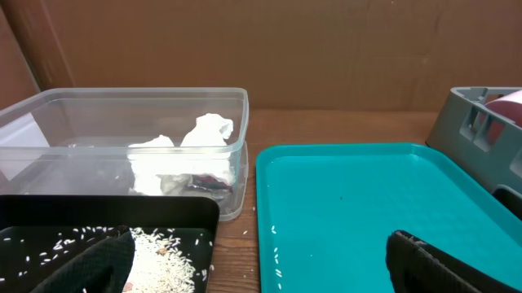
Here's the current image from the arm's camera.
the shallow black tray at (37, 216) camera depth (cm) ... 29.5
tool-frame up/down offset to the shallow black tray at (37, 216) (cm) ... 12.7 down
